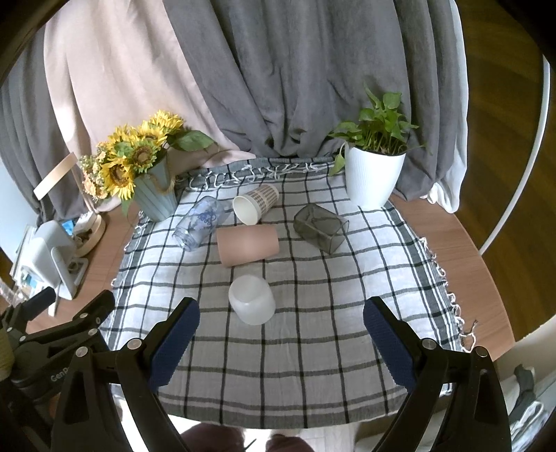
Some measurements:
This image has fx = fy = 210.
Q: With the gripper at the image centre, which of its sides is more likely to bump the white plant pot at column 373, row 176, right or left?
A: Right
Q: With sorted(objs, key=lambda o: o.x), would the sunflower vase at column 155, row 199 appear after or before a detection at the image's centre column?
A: Before
